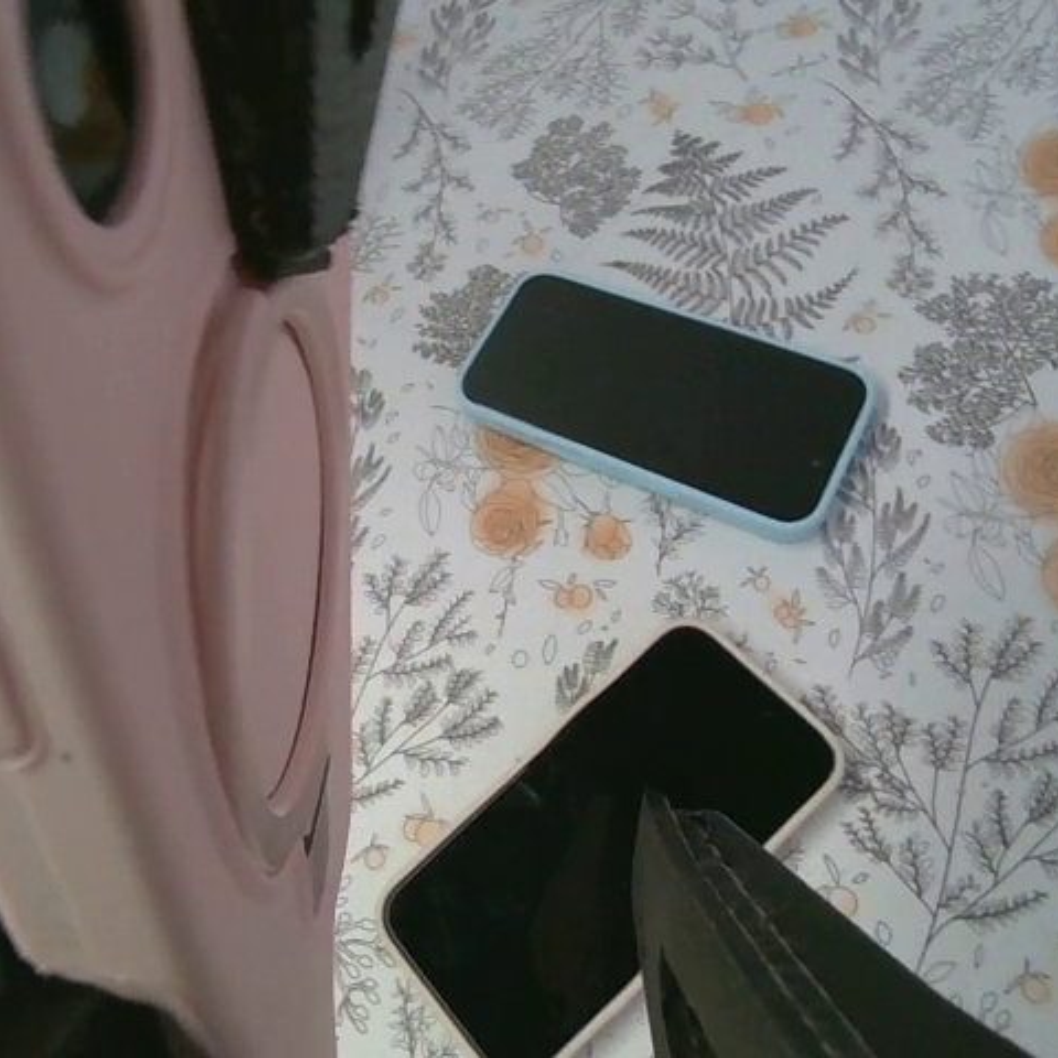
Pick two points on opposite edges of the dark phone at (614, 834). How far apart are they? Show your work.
Real size ≈ 14.5 cm
Opposite edges: (443, 1004), (767, 683)
Size in the image = √((767 − 443)² + (1004 − 683)²) = 456 px
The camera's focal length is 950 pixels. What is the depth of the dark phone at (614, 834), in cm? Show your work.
Depth = focal length × real size / size in the image = 950 × 14.5 / 456 = 30.2 cm
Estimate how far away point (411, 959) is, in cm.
29.8
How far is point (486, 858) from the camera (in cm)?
30.8
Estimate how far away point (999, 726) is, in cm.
30.4
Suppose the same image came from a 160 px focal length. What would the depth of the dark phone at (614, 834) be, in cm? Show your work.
Depth = focal length × real size / size in the image = 160 × 14.5 / 456 = 5.1 cm
